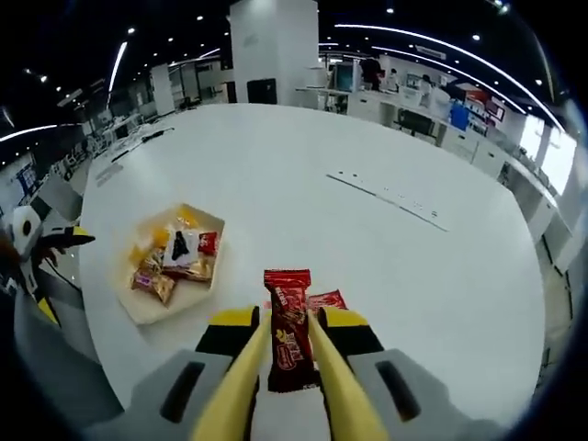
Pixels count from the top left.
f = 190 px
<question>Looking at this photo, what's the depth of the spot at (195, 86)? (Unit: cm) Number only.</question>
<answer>455.7</answer>
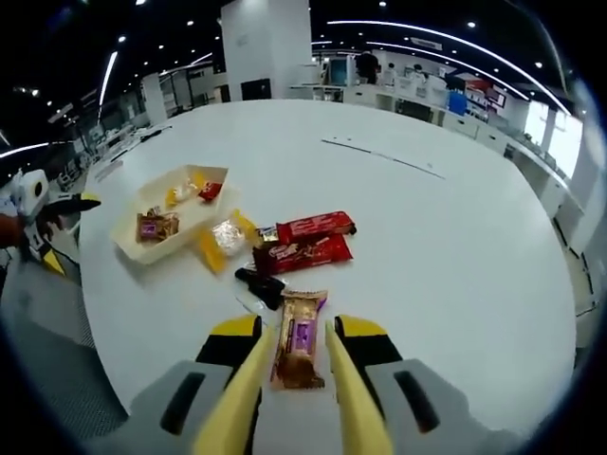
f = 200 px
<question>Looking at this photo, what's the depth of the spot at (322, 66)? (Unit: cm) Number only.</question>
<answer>203.7</answer>
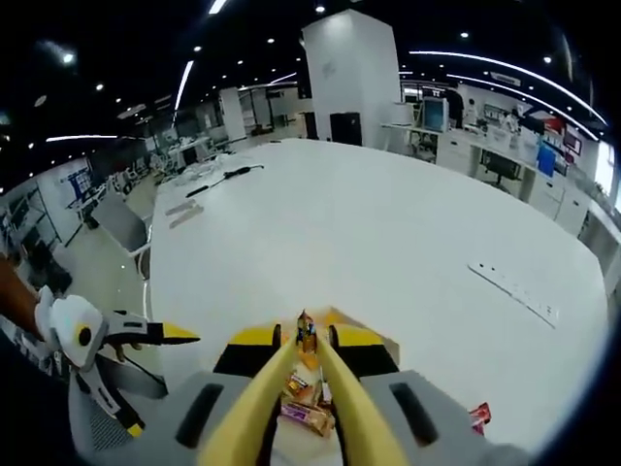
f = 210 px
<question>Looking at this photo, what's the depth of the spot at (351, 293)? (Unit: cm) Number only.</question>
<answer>33.5</answer>
